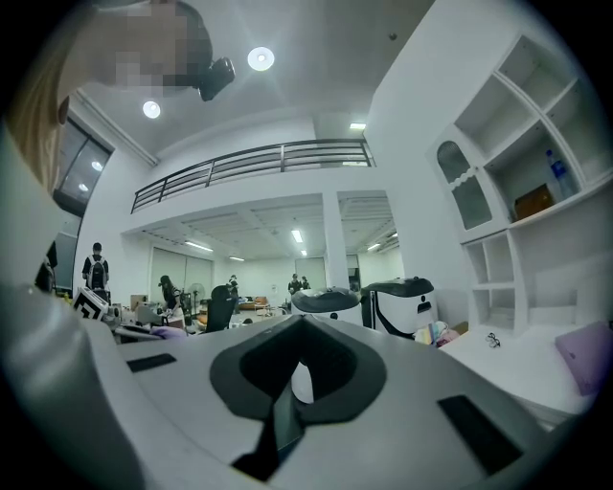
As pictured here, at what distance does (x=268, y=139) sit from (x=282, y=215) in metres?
1.805

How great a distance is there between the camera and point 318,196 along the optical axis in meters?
2.117

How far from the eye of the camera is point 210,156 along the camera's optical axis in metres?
2.849

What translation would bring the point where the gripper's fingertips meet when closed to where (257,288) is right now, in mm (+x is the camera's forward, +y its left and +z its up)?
(6466, 2241, -2078)

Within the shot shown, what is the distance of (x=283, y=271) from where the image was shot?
6.707 m

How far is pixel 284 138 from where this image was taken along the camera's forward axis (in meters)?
2.782

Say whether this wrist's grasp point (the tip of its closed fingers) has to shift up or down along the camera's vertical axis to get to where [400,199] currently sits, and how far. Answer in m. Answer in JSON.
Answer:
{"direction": "up", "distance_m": 0.631}

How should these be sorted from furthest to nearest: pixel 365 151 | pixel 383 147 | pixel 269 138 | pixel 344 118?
pixel 344 118, pixel 269 138, pixel 365 151, pixel 383 147

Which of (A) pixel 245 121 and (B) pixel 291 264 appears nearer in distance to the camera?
(A) pixel 245 121

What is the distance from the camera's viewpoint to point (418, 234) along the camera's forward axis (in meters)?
1.375

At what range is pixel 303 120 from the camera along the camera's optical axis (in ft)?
9.572

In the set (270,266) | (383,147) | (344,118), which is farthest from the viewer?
(270,266)

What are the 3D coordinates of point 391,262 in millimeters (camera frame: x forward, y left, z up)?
(6141, -4054, -875)

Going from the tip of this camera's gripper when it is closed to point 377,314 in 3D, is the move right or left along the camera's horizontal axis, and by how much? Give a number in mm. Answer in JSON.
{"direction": "right", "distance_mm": 667}

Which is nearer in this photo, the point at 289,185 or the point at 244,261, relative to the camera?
the point at 289,185

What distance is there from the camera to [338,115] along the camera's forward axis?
340.6 centimetres

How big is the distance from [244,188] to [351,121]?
160.48 inches

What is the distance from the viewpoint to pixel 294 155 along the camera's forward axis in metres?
2.489

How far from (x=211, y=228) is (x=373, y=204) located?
4.029 meters

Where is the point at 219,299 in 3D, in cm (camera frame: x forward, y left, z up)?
(146.9, 96.9, -63.4)

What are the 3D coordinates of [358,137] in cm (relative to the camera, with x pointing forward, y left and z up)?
(418.7, -188.5, 370.4)

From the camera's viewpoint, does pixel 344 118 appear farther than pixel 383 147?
Yes

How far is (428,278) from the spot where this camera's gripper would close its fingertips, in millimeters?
1753

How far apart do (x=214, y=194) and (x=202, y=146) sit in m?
2.228

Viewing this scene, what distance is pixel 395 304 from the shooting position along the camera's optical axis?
101.3cm

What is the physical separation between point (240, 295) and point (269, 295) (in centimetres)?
145.7

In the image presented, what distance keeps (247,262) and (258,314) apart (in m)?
2.507
